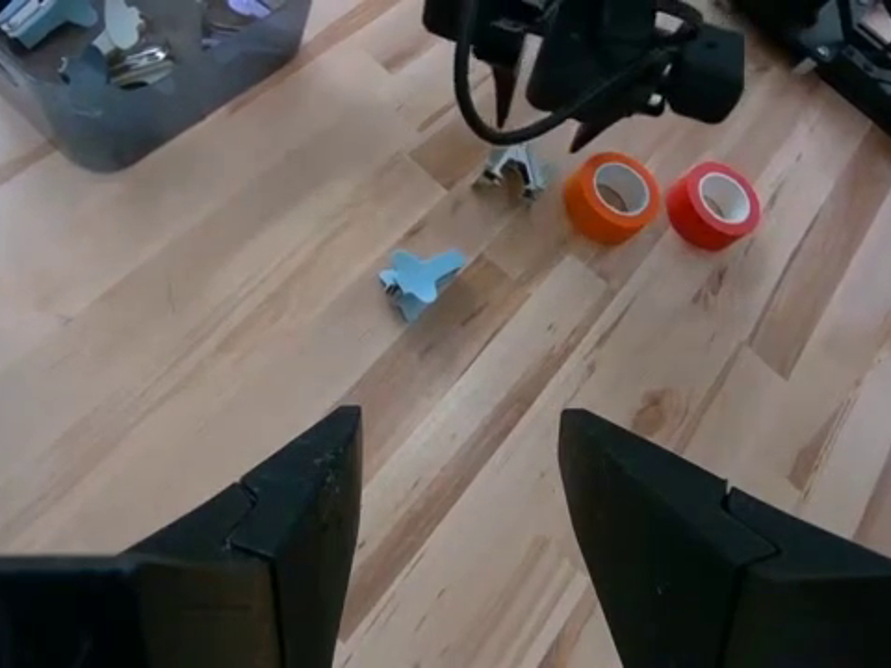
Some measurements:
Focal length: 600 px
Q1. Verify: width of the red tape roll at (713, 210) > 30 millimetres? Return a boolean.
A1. true

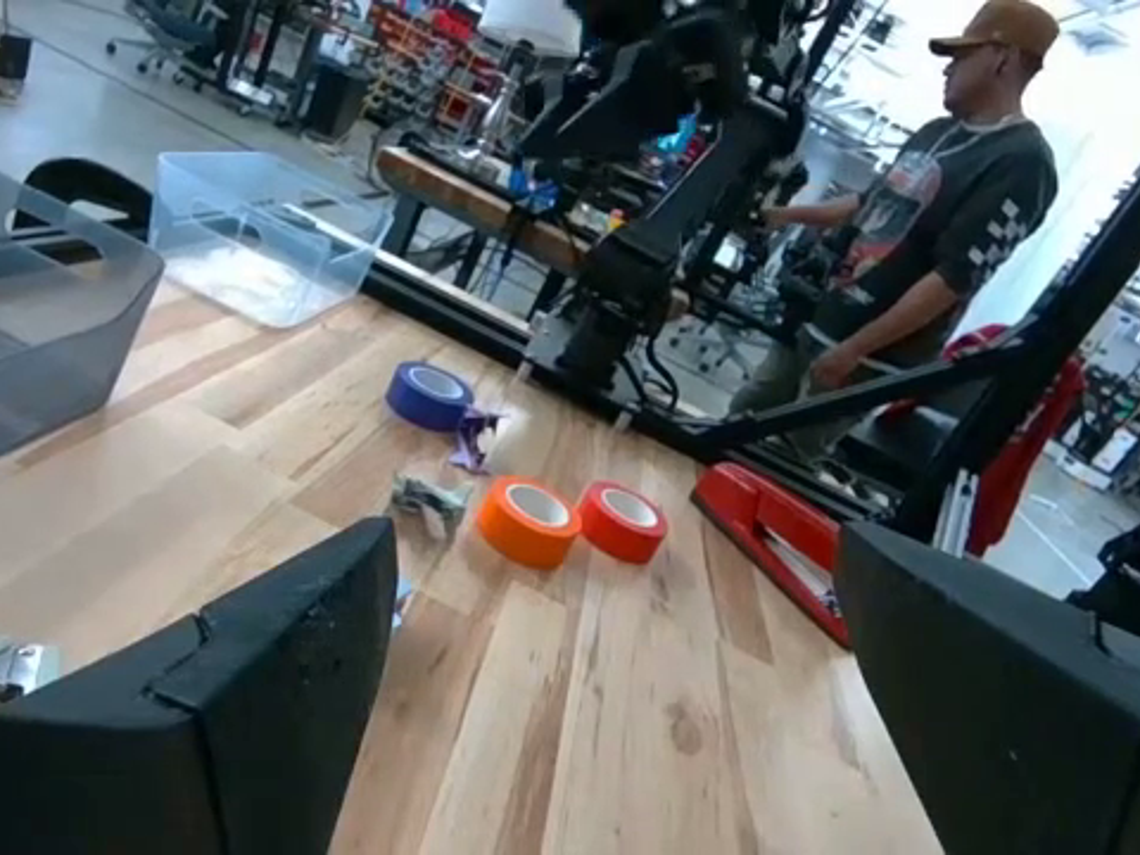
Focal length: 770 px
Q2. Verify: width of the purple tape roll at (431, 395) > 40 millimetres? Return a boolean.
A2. true

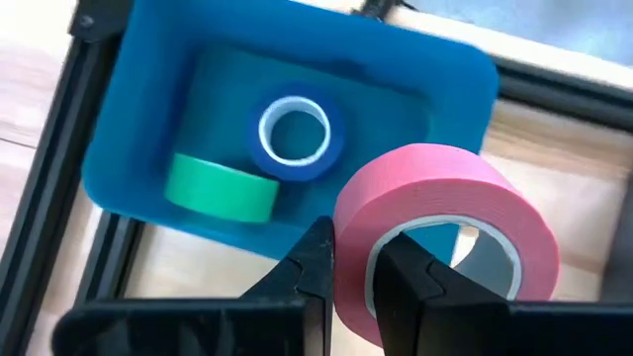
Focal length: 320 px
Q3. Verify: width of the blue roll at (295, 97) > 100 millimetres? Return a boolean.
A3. false

